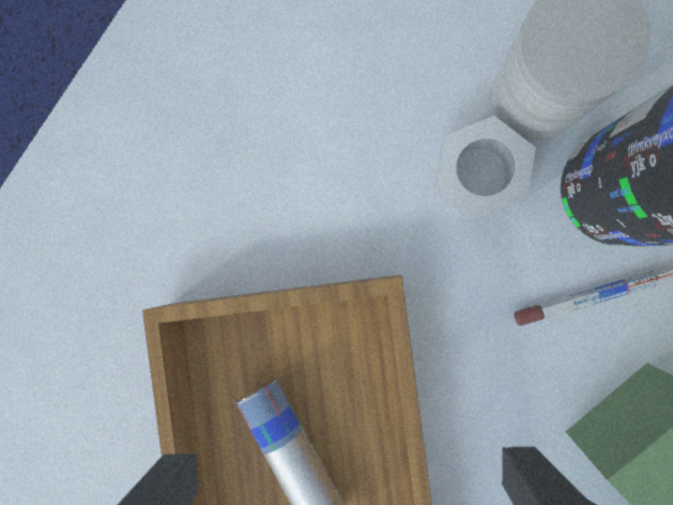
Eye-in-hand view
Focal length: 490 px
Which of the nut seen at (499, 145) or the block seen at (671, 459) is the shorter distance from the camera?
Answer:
block
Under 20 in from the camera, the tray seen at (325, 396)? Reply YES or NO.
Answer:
YES.
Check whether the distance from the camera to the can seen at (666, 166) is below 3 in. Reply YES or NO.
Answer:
NO.
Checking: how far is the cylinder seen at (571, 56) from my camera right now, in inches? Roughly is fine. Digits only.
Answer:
6
